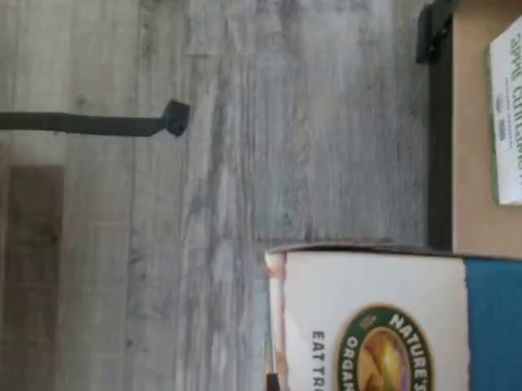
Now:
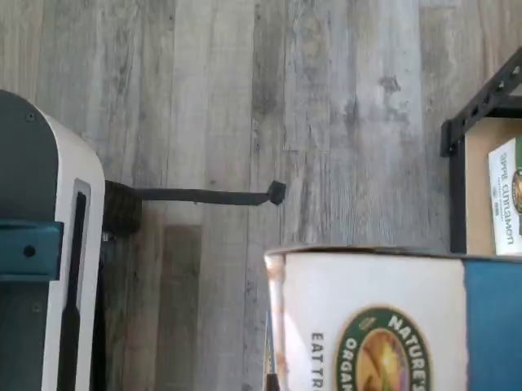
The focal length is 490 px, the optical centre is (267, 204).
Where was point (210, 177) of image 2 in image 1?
[77, 94]
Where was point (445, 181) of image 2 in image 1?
[423, 99]
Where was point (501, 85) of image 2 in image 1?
out of view
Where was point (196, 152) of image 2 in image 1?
[58, 58]
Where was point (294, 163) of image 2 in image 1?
[203, 73]
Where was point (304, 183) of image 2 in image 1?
[217, 104]
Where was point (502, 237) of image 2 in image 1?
[509, 175]
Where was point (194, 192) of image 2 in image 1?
[55, 117]
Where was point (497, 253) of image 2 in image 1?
[501, 202]
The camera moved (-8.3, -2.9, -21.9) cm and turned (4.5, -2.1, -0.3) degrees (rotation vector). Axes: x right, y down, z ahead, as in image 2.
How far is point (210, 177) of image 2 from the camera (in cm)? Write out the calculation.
Same point in image 1: (77, 94)
Lens distortion: small
Corrected for the turn = (77, 94) rotated by (-4.5, 2.1, 0.3) degrees = (100, 134)
Disparity in x = 100 − 210 = -110 px
Pixels from centre = 100 − 267 = -167 px
Depth = (focal length × move right − pixels from centre × move ahead) ÷ disparity = (490 × (-8.3) − (-167) × (-21.9)) ÷ (-110) = (-4067 − 3657.3) ÷ (-110) = -7724.3 ÷ (-110) = 70.2 cm
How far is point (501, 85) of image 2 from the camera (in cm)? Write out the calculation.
Same point in image 1: out of view, so can't triangulate
Depth by eye ≈ 50.9 cm
